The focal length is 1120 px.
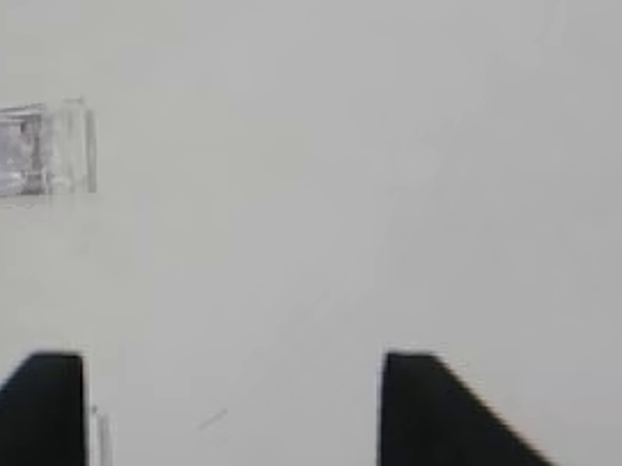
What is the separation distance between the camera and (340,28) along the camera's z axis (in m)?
0.437

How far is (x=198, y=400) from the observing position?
33.1 centimetres

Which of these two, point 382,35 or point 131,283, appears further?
point 382,35

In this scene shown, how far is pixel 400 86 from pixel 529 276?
0.092 metres

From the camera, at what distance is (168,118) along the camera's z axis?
40.0 cm

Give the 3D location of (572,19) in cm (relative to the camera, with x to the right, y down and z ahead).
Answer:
(10.3, -8.5, 45.0)

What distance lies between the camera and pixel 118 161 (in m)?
0.385

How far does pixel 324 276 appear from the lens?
14.33 inches

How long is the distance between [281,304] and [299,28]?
0.129 m

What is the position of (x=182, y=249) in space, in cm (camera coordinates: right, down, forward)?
(-4.2, 0.5, 36.5)

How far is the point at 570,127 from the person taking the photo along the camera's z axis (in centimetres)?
41.5

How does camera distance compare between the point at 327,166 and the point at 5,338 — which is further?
the point at 327,166

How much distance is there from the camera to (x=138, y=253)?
1.189ft

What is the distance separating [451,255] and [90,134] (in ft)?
0.435

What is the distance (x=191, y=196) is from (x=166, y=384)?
73 millimetres

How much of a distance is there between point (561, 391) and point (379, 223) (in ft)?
0.260

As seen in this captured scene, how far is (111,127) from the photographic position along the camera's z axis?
39.5cm

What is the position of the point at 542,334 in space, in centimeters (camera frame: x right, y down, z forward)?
(7.3, 3.2, 36.1)

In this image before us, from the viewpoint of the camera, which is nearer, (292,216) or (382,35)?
(292,216)

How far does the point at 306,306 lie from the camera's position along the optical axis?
356 mm

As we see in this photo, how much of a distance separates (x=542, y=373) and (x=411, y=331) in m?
0.041
